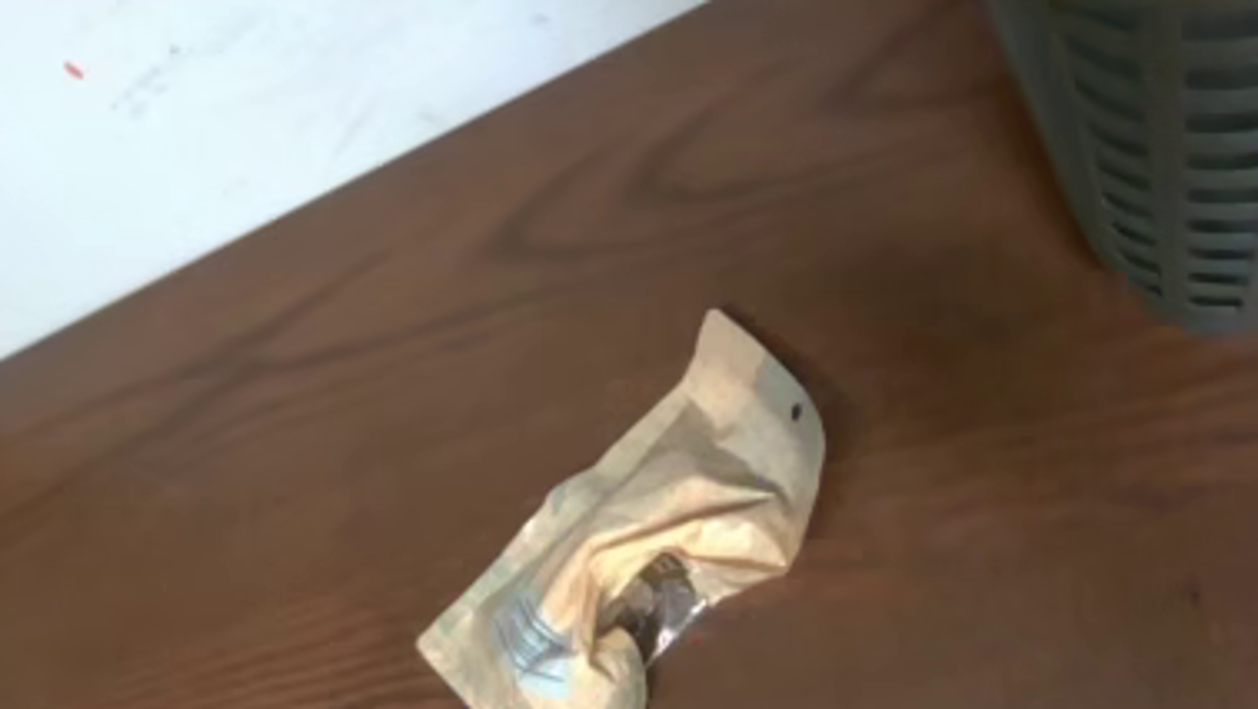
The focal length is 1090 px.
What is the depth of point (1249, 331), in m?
0.423
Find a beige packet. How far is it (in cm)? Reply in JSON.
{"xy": [663, 530], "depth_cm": 45.9}
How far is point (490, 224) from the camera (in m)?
0.636
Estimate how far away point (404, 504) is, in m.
0.596
